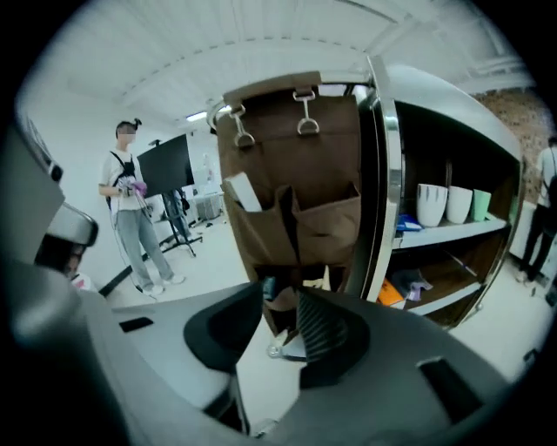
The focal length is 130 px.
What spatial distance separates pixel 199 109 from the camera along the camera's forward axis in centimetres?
236.6

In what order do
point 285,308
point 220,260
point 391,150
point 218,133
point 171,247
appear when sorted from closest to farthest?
1. point 391,150
2. point 218,133
3. point 285,308
4. point 220,260
5. point 171,247

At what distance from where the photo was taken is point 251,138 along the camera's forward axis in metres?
0.18

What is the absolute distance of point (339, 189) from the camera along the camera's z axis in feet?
0.66

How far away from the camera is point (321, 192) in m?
0.21

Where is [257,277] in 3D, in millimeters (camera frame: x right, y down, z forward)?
(-54, 131, 293)

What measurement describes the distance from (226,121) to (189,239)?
2.63 metres

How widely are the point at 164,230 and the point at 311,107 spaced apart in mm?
3334

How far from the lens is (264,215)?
0.564 feet

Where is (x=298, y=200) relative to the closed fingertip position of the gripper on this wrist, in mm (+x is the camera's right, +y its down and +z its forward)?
(38, -89, 113)

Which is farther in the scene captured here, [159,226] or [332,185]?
[159,226]

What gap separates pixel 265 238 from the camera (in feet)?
0.70

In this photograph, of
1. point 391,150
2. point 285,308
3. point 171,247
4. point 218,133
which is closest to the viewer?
point 391,150

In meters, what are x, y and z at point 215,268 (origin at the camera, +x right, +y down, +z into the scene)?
(-0.798, 0.579, 1.476)

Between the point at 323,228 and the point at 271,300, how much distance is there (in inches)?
6.67

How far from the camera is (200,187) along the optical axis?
333.3 cm

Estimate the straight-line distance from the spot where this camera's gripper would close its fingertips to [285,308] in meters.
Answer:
0.28

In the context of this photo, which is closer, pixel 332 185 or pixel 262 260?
pixel 332 185

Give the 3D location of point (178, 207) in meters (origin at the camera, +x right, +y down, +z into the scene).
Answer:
(-1.670, -0.232, 1.849)

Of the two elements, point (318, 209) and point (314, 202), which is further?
point (314, 202)

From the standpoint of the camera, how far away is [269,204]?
22.6 centimetres

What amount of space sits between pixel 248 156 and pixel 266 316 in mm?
467

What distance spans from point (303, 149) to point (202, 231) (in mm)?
3207

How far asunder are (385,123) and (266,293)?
12.94 inches

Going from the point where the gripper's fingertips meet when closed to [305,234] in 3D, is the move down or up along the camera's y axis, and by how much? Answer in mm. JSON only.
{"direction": "up", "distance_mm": 34}

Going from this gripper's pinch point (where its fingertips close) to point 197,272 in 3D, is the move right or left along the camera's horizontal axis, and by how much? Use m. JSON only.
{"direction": "left", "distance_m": 1.032}

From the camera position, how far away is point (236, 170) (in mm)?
214
